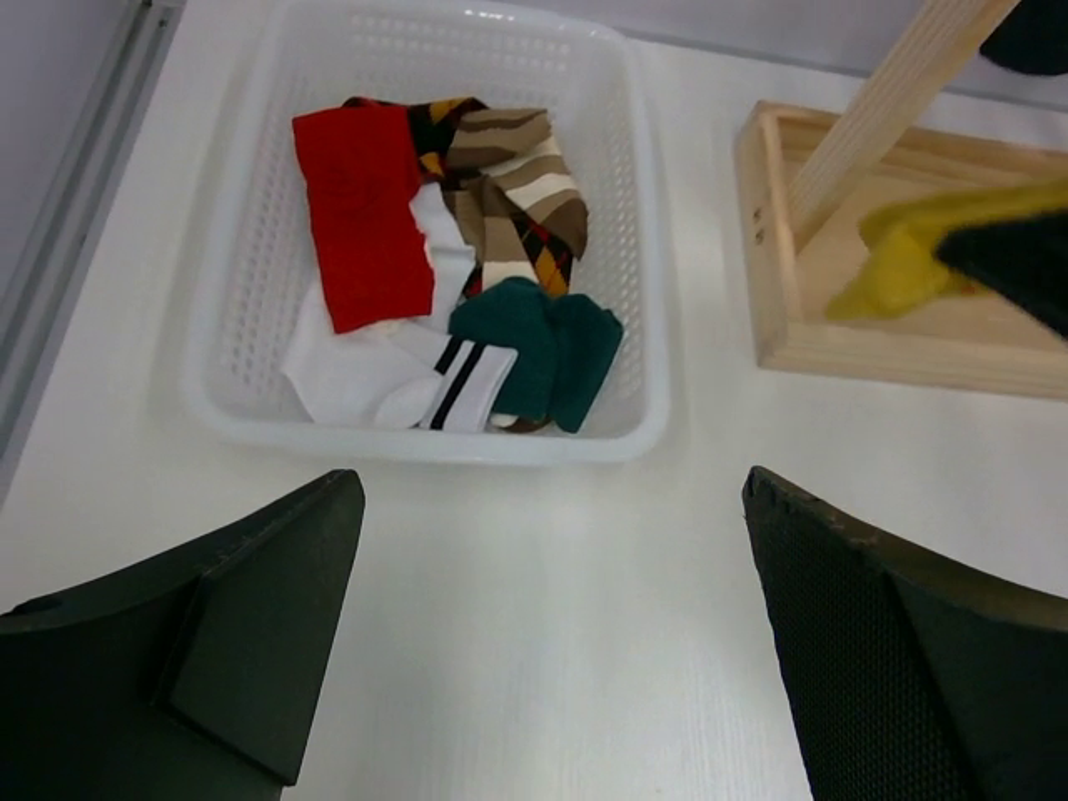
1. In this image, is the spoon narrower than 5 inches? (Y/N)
I don't see any spoon in this image.
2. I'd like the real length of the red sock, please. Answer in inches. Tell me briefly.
The length of the red sock is about 6.0 inches.
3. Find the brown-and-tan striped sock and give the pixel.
(518, 192)
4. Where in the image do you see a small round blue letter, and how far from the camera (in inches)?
I can't answer that: there isn't a small round blue letter in the photo.
